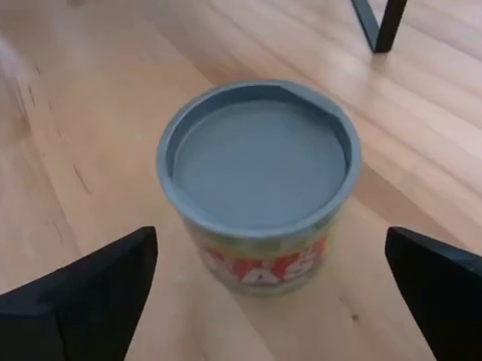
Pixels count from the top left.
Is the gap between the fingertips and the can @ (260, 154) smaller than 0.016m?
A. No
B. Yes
A.
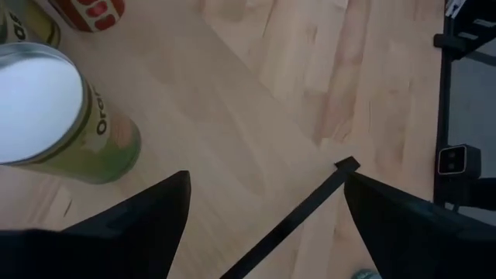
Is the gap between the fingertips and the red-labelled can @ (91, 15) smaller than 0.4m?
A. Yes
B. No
A.
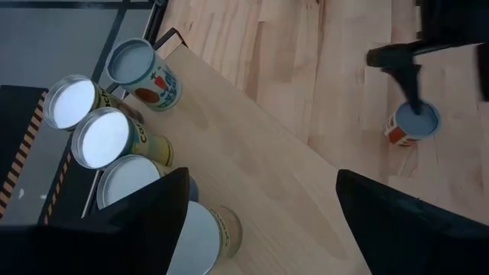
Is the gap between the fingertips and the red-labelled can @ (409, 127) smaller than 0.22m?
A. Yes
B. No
B.
